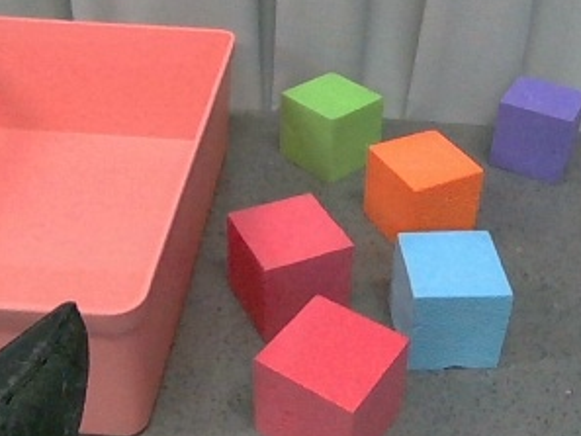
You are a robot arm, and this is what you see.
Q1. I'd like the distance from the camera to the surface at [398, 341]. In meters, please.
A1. It's roughly 0.411 meters from the lens.

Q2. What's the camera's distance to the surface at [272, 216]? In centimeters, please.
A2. I'd say 49.7 centimeters.

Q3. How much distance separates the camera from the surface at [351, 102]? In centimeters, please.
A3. It's about 62.4 centimeters away.

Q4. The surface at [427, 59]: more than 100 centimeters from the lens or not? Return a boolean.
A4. false

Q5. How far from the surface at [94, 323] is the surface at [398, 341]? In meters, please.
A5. approx 0.155 meters

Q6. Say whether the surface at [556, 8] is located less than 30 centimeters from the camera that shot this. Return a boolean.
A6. false

